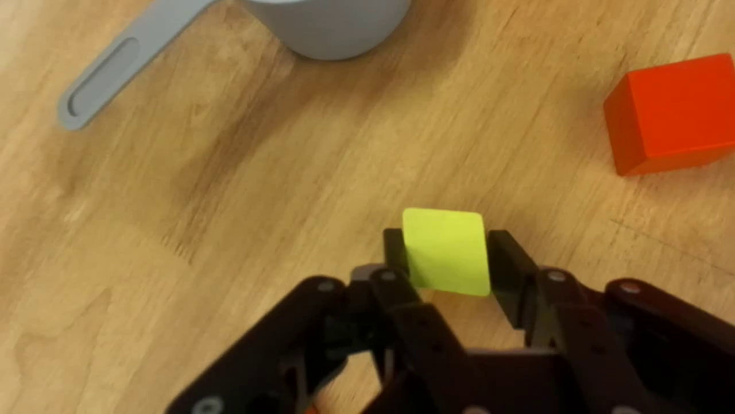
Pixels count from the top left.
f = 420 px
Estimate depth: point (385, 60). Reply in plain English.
Point (385, 60) sits 20.1 cm from the camera.

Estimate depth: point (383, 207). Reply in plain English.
Point (383, 207) sits 19.0 cm from the camera.

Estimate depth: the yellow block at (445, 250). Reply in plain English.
The yellow block at (445, 250) sits 15.2 cm from the camera.

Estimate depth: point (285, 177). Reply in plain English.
Point (285, 177) sits 20.4 cm from the camera.

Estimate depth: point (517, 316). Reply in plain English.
Point (517, 316) sits 13.9 cm from the camera.

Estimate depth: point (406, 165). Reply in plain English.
Point (406, 165) sits 19.1 cm from the camera.

